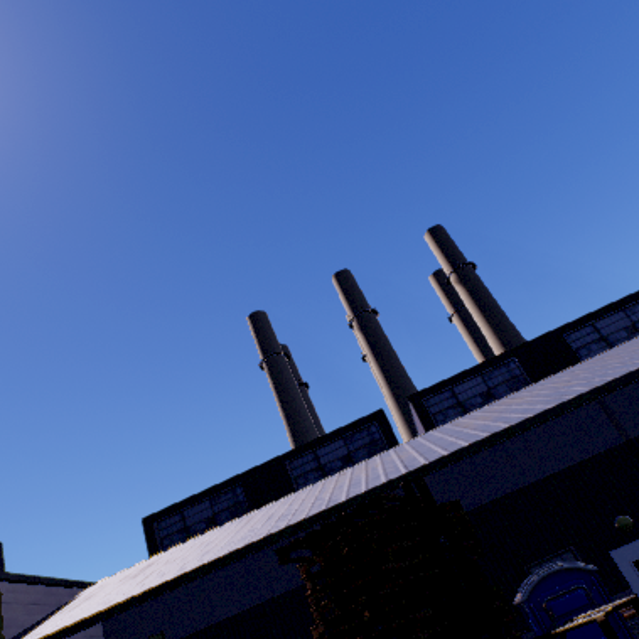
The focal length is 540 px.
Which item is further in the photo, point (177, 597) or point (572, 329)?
point (572, 329)

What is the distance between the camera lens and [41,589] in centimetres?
1507

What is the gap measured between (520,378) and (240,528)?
12361mm

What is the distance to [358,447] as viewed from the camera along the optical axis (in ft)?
69.0

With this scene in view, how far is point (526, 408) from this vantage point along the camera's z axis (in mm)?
12476

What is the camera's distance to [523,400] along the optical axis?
47.2 feet

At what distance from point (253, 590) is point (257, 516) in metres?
2.82

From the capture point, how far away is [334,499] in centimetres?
1182

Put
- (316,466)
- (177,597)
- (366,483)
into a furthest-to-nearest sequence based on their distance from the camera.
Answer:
(316,466) > (177,597) > (366,483)

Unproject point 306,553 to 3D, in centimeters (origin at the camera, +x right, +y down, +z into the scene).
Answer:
(-43, 750, 1645)

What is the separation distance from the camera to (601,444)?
16080mm

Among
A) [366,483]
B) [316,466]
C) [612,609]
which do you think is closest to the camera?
[612,609]

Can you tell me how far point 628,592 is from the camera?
46.0 ft

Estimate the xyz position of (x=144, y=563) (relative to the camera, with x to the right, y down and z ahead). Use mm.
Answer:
(-5654, 7960, 16648)

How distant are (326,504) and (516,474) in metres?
7.46

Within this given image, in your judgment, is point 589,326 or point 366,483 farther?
point 589,326

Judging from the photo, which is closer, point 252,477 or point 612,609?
point 612,609

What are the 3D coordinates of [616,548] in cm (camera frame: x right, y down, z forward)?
(830, 651, 1471)

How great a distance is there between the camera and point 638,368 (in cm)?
1094

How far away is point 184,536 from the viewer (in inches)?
821

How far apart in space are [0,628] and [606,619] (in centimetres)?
1435

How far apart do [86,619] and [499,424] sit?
997 cm

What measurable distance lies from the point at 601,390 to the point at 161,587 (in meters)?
10.0
